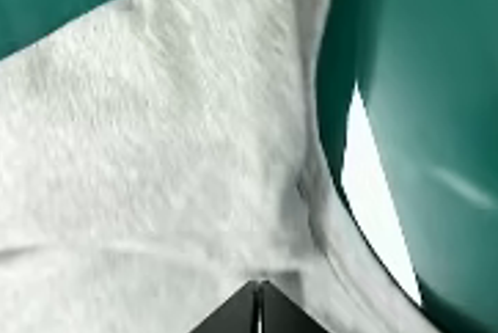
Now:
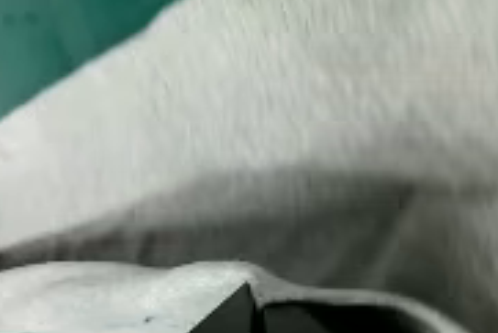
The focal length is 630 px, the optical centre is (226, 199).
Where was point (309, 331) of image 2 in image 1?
on the gripper
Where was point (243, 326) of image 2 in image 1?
on the gripper
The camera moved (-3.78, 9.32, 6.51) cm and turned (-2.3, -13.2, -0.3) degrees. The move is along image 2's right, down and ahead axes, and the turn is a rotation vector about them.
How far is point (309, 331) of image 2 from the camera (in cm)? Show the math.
Match in image 1: it moves with the camera, so can't triangulate
Estimated depth ≈ 13.0 cm
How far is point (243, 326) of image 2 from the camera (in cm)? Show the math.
Match in image 1: it moves with the camera, so can't triangulate
Estimated depth ≈ 13.3 cm
